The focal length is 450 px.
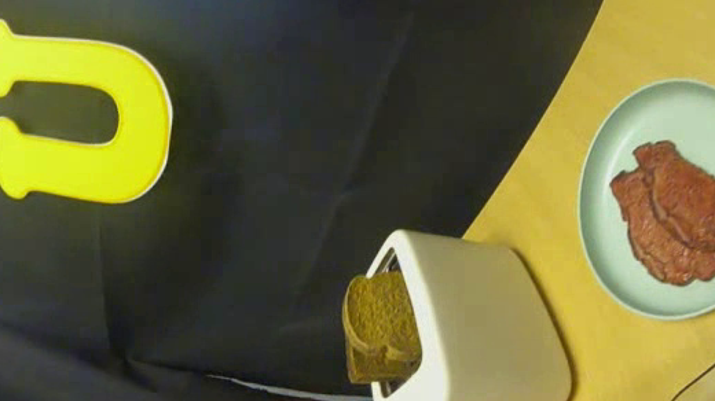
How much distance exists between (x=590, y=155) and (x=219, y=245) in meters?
0.55

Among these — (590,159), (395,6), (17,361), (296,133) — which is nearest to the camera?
(590,159)

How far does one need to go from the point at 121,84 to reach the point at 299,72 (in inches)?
9.26

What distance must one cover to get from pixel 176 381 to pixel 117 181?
21.73 inches

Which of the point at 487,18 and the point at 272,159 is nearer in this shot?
the point at 487,18

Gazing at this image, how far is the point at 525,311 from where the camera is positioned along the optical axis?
0.42 metres

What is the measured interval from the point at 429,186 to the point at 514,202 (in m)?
0.13

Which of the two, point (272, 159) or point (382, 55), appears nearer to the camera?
point (382, 55)

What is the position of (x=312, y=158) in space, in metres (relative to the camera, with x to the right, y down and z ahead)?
(-0.059, -0.065, 0.602)

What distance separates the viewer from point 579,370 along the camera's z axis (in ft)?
1.24

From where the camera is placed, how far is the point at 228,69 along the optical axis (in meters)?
0.52

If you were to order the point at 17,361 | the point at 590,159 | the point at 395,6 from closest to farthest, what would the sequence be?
1. the point at 590,159
2. the point at 395,6
3. the point at 17,361

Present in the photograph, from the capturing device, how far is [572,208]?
0.46 meters

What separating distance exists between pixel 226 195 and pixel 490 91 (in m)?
0.41

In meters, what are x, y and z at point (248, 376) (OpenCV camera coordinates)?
(-0.230, 0.444, 0.885)

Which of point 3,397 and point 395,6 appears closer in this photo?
point 395,6

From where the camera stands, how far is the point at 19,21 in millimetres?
425

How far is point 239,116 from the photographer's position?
0.56 metres

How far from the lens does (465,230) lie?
0.69 meters

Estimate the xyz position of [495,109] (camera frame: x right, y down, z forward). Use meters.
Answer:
(0.189, -0.140, 0.562)

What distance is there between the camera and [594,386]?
1.147 feet

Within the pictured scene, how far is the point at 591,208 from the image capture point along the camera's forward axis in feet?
1.31

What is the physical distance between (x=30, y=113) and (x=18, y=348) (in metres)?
0.63
